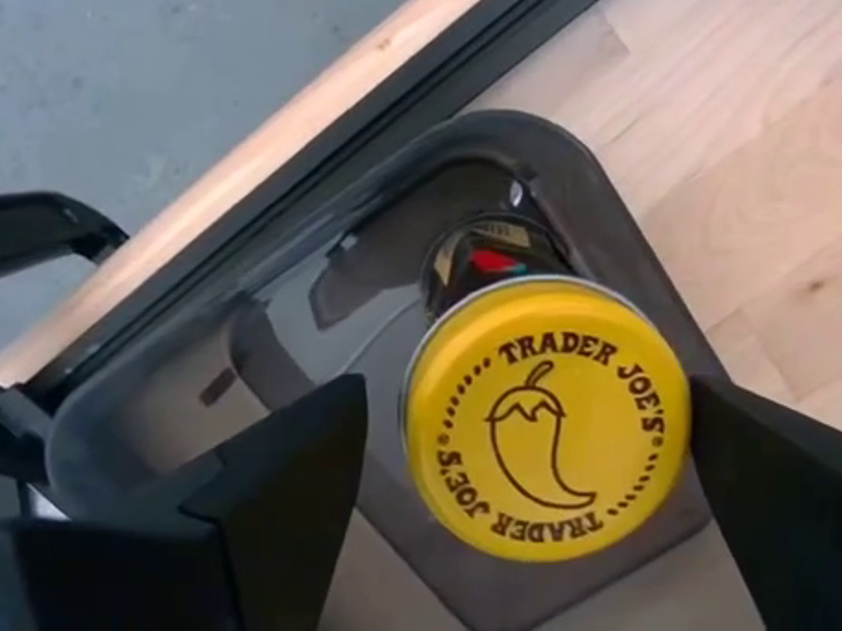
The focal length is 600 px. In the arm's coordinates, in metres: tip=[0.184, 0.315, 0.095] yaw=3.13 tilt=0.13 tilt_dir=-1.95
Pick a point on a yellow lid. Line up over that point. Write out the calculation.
Yellow lid: pixel (547, 399)
Spot straight below the gripper: (527, 409)
Error right in the picture: about 0.001 m
Error up in the picture: about 0.009 m
Picture right, in the arm's axes = (cos(yaw), sin(yaw)) = (cos(3.13), sin(3.13)) = (-1.000, 0.012)
Picture up, in the arm's axes = (-sin(yaw), cos(yaw)) = (-0.012, -1.000)
Move = error right * picture right + error up * picture up = 0.001 * (-1.000, 0.012) + 0.009 * (-0.012, -1.000) = (-0.001, -0.009) m
Target = tip + move = (0.184, 0.315) + (-0.001, -0.009) = (0.183, 0.306) m
Distance to move = sqrt((-0.001)^2 + (-0.009)^2) = 0.009 m
Lined up before the move (within 0.02 m)? 0.009 < 0.02, so yes
